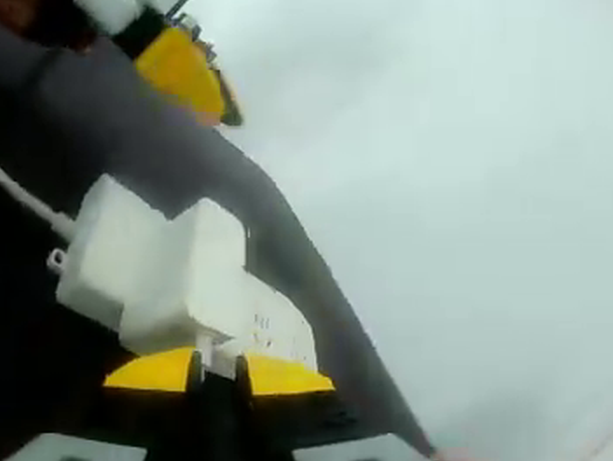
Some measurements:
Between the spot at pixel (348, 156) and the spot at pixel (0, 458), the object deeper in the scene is the spot at pixel (348, 156).
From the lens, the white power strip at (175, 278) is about 5.2 inches away.
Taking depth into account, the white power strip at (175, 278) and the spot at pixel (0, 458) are 3.9 inches apart.
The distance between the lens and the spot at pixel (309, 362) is 10.9 inches.
